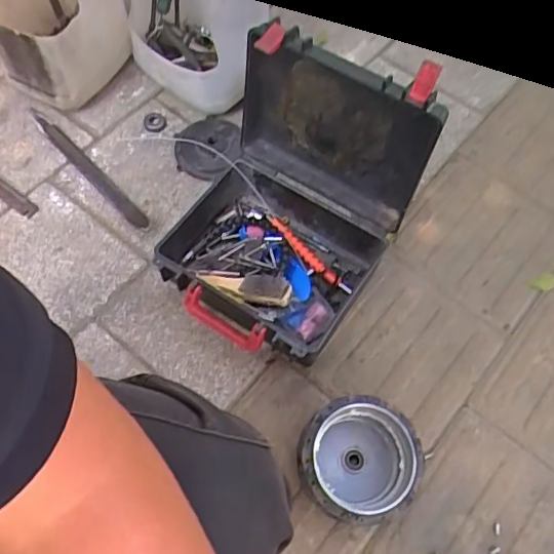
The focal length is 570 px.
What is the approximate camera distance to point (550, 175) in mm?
971

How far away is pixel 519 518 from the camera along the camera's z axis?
29.18 inches

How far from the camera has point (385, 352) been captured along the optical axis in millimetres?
842

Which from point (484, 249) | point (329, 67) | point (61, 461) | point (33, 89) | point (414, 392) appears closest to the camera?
point (61, 461)

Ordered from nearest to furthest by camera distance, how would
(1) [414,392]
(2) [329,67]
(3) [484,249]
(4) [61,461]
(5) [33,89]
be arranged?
1. (4) [61,461]
2. (2) [329,67]
3. (1) [414,392]
4. (3) [484,249]
5. (5) [33,89]

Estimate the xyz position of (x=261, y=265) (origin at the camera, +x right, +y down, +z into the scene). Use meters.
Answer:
(-0.024, -0.018, 0.857)

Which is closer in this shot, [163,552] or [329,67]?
[163,552]

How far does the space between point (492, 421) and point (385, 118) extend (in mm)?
443

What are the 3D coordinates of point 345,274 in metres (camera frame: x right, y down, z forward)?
(0.107, -0.004, 0.895)

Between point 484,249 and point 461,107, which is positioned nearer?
point 484,249

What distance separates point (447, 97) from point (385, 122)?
15.57 inches

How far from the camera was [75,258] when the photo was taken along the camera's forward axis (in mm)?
915

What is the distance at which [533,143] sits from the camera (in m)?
0.983

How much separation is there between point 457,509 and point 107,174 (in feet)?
2.481

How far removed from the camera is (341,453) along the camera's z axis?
2.477 feet

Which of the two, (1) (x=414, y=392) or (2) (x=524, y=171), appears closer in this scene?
(1) (x=414, y=392)

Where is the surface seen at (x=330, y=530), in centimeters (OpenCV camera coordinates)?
(6.9, 32.7, 73.6)

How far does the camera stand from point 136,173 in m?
0.994

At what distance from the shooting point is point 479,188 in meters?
0.974

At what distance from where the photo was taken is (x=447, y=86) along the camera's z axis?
1025 mm

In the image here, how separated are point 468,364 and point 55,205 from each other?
2.294 feet

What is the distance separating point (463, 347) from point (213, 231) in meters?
0.418

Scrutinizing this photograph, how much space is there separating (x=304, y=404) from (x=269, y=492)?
48.5cm
